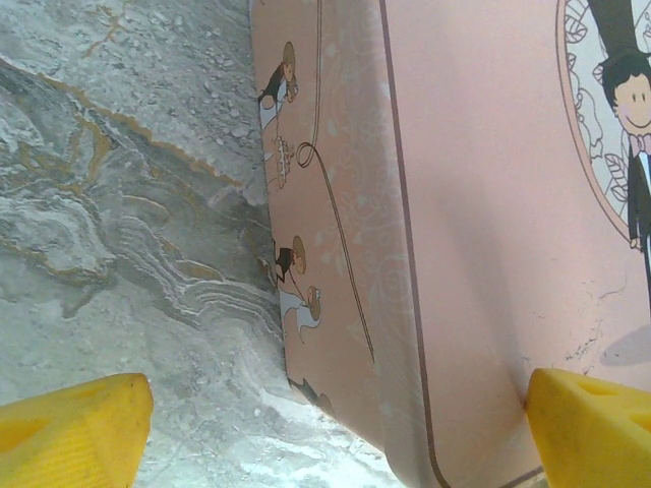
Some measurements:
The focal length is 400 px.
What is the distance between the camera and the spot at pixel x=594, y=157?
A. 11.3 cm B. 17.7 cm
A
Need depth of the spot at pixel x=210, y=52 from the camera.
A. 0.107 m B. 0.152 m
B
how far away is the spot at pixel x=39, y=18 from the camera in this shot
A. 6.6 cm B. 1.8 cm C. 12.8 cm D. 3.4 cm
C
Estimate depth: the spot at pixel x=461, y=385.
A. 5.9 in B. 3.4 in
B
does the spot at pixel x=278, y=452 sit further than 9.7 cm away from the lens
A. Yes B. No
A
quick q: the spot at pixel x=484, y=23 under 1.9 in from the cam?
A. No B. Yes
A
